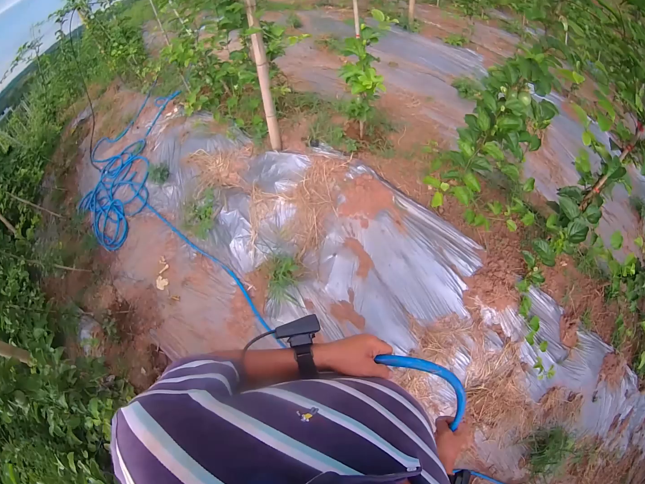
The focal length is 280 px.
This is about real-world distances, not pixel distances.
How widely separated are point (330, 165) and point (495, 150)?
91.4 cm

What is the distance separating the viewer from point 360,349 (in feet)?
1.383

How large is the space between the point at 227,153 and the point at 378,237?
46.72 inches

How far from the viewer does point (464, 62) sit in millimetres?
1965

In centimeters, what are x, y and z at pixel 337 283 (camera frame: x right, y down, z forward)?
(7.6, 20.8, 139.5)

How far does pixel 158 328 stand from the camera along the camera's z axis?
1.449 meters

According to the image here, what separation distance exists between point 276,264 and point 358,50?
1122 mm

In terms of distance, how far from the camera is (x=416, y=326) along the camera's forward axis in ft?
4.077

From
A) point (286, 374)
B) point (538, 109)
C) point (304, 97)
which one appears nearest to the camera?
point (286, 374)

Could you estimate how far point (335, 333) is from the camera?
129.9 cm

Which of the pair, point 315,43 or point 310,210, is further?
point 315,43

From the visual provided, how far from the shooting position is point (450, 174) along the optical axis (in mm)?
1145

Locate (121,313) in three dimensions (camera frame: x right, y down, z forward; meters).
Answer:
(-1.340, 0.503, 1.475)

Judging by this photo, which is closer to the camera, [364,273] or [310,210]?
[364,273]

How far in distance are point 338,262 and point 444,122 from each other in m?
1.255

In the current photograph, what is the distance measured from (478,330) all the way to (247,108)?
2.030 meters

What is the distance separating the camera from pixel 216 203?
1652mm

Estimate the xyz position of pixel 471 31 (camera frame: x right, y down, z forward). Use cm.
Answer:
(156.7, -208.3, 190.4)

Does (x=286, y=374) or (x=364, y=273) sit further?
(x=364, y=273)

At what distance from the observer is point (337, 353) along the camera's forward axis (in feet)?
1.334

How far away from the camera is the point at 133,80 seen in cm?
274.9

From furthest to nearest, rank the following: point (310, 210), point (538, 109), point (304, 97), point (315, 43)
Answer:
point (315, 43)
point (304, 97)
point (310, 210)
point (538, 109)

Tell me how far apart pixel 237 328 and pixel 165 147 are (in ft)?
5.184
